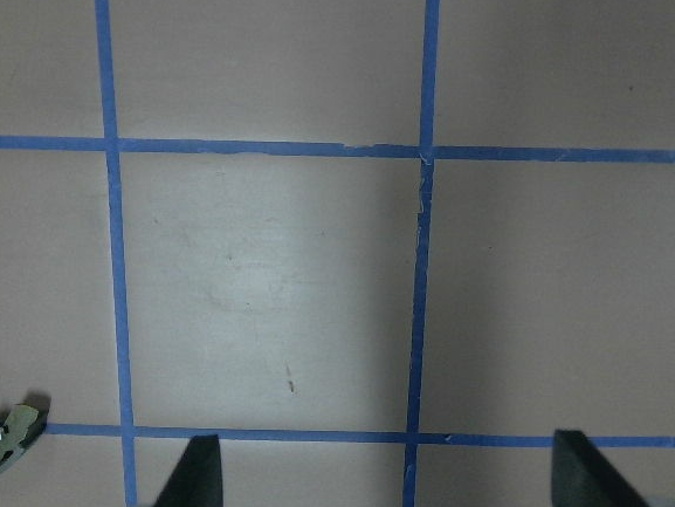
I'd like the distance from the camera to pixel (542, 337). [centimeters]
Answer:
44.2 centimeters
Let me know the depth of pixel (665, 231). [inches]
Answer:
16.6 inches
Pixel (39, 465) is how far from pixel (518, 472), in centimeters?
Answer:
41.3 centimeters
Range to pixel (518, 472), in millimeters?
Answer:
467 millimeters
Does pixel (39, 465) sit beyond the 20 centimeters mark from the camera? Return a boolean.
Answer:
true
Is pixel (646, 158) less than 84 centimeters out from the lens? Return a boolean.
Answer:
true
